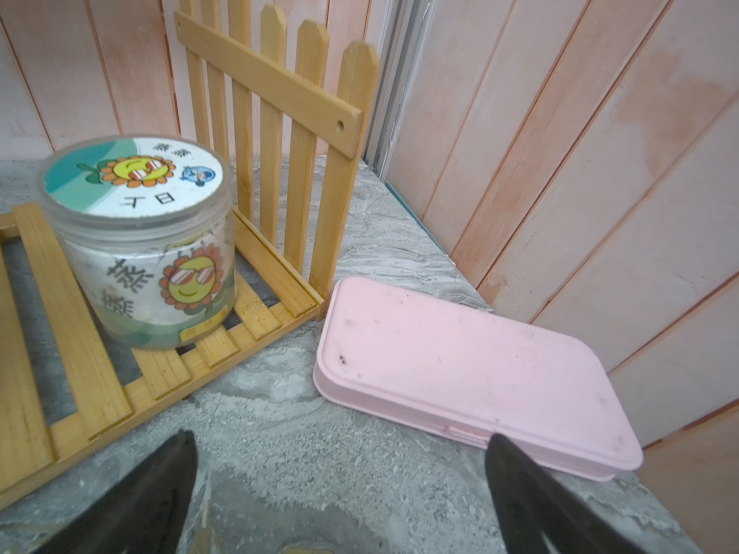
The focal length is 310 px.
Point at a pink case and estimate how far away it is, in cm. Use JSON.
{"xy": [439, 366], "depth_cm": 20.1}
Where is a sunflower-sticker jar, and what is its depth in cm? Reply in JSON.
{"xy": [134, 195], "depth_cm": 14.0}
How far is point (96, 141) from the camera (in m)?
0.167
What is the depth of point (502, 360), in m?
0.212
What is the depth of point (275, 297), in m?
0.257
